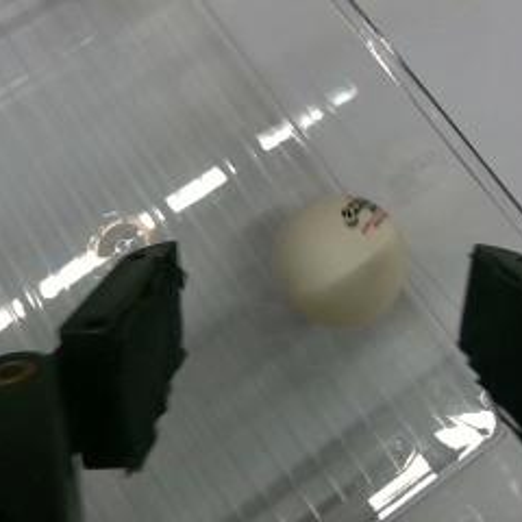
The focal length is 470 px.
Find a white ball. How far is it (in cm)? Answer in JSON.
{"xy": [338, 259], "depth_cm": 13.6}
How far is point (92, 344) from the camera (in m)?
0.070
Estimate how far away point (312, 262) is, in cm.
13.7
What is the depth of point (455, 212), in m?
0.172
